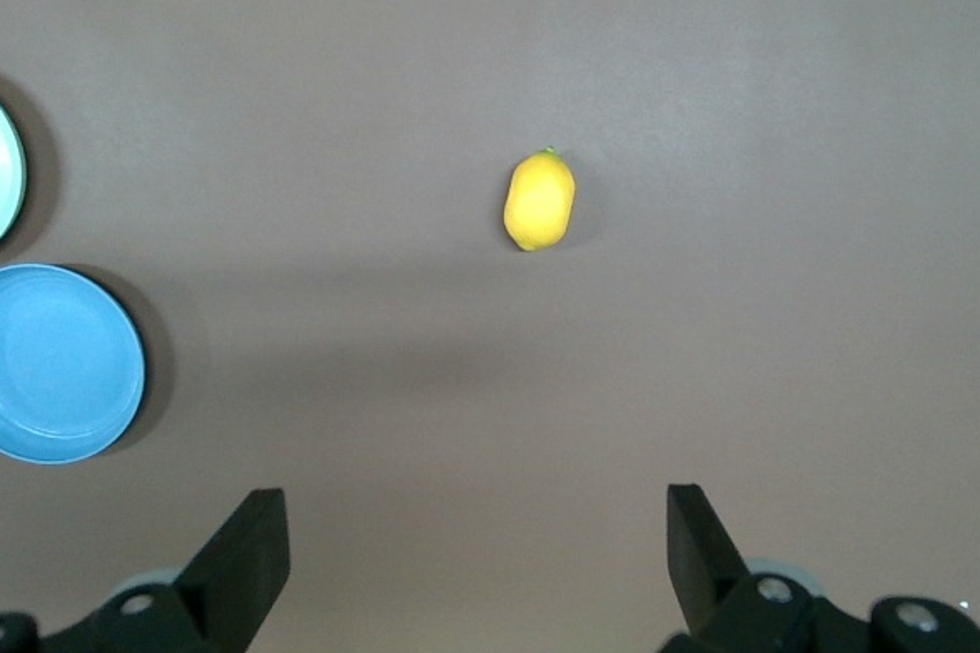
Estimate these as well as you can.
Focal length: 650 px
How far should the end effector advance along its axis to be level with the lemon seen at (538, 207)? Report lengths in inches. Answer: 15.8in
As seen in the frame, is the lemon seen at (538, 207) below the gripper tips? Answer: no
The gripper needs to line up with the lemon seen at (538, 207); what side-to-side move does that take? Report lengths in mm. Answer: 29mm right
